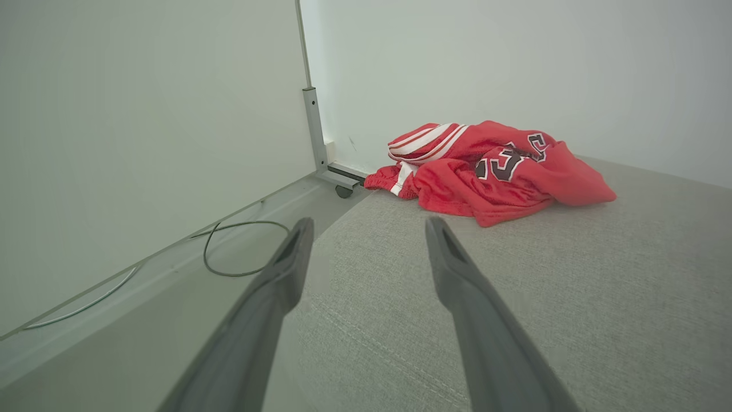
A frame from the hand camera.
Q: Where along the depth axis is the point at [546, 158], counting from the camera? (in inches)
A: That's 13.2 in.
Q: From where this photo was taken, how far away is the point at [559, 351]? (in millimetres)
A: It's 217 mm away.
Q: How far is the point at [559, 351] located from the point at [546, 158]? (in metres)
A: It's about 0.227 m.
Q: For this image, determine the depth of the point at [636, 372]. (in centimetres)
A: The camera is 19.6 cm from the point at [636, 372].
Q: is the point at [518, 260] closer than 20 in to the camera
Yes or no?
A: yes
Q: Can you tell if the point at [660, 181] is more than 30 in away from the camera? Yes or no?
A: no
